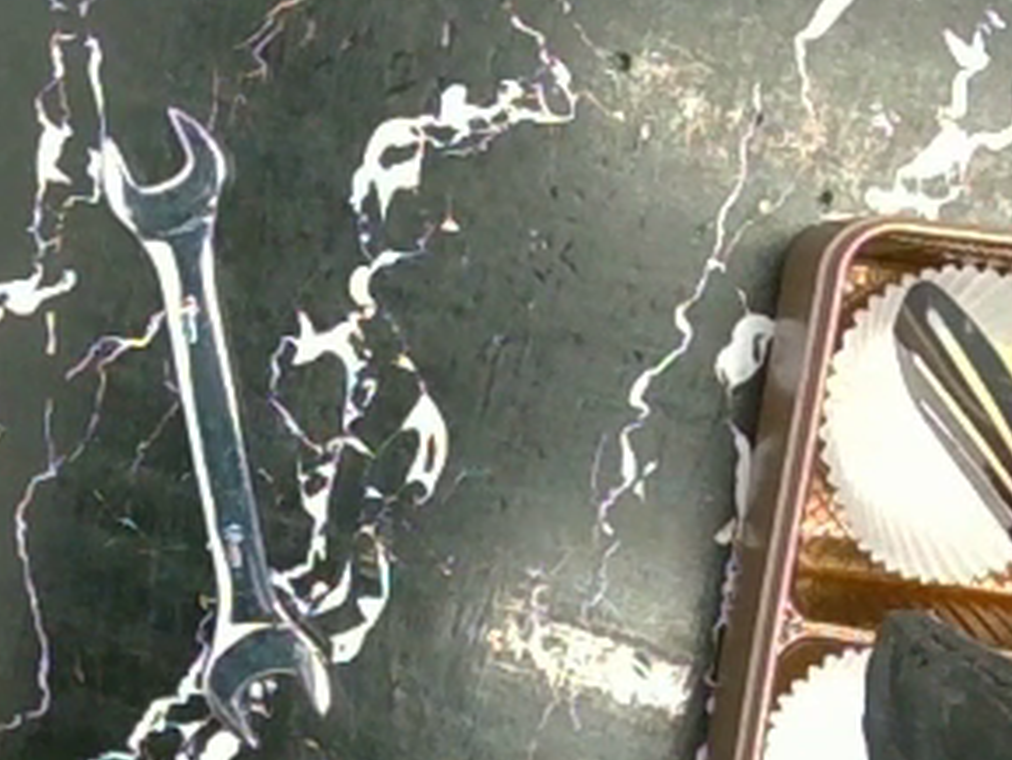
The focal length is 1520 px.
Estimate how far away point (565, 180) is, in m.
0.402
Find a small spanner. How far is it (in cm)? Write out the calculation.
Position in the image: (260, 649)
Opposite edges: (165, 180), (267, 681)
Size in pixels = √((267 − 165)² + (681 − 180)²) = 511 px
Real size ≈ 14.0 cm
Distance = focal length × real size ÷ size in pixels = 1520 × 14.0 ÷ 511 = 41.6 cm
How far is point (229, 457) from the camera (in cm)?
41.7
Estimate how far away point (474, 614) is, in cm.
42.0
